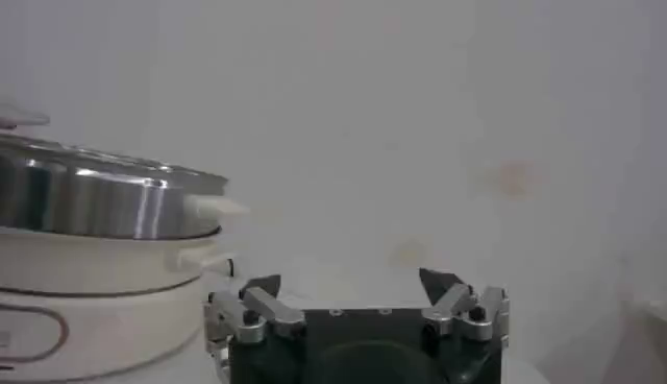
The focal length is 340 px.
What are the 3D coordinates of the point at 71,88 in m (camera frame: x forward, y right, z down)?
(0.862, -0.680, -0.279)

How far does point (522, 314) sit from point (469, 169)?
27.8 centimetres

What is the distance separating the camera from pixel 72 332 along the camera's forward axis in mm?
322

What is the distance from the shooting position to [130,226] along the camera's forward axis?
33.5 centimetres

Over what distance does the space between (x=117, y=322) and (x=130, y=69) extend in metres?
0.70

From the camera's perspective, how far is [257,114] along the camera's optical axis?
2.399 ft

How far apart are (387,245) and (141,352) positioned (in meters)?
0.44

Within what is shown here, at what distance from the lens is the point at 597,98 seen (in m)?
0.58

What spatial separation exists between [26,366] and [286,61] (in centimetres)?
62.6

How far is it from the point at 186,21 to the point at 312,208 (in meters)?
0.53

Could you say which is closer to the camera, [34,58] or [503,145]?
[503,145]

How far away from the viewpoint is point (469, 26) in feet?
2.07

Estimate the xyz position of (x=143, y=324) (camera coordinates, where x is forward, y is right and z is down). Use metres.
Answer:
(0.363, -0.208, 0.137)

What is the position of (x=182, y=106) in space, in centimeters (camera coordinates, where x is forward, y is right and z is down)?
(77.8, -35.3, -20.7)

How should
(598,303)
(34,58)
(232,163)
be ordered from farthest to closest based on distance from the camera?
(34,58)
(232,163)
(598,303)

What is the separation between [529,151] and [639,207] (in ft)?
0.64

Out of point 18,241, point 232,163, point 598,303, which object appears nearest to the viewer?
point 18,241

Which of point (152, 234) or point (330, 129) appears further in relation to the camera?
point (330, 129)

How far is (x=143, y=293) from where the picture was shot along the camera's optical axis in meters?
0.36

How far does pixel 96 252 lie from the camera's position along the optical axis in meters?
0.32

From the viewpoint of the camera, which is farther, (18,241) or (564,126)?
(564,126)

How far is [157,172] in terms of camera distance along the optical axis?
0.35 m

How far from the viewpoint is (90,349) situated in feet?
1.09
